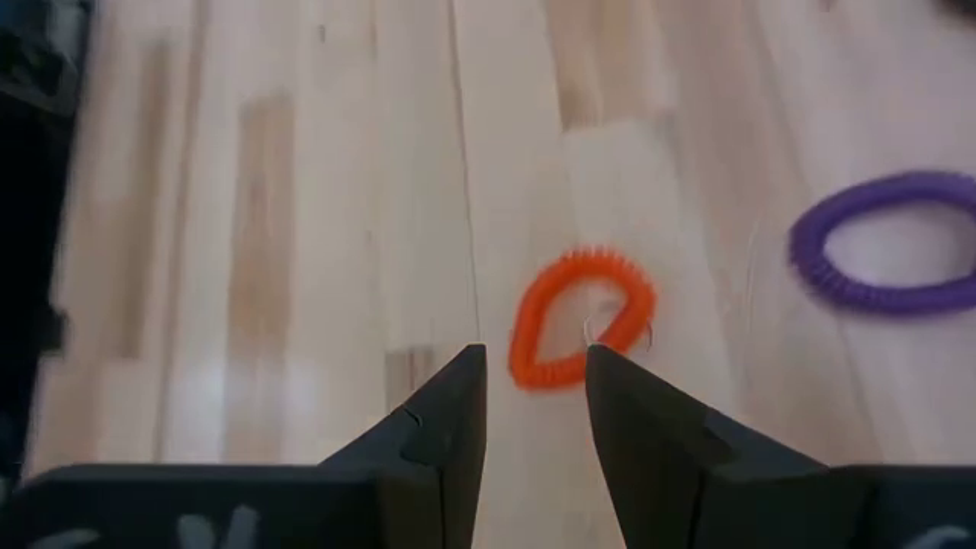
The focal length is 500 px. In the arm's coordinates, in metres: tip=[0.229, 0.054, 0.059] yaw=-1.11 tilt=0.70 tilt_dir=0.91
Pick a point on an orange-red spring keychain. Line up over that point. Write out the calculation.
Orange-red spring keychain: at (587, 264)
Where the gripper would land: (591, 379)
Error right in the picture ≈ 0.001 m
Error up in the picture ≈ 0.042 m
Picture right, in the arm's axes = (cos(yaw), sin(yaw)) = (cos(-1.11), sin(-1.11)) = (0.445, -0.896)
Picture up, in the arm's axes = (-sin(yaw), cos(yaw)) = (0.896, 0.445)
Move = error right × picture right + error up × picture up = 0.001 × (0.445, -0.896) + 0.042 × (0.896, 0.445) = (0.038, 0.018) m
New position = tip + move = (0.229, 0.054) + (0.038, 0.018) = (0.267, 0.072) m
Length of the move = √(0.038² + 0.018²) = 0.042 m
Lined up already (within 0.02 m)? 0.042 ≥ 0.02, so no
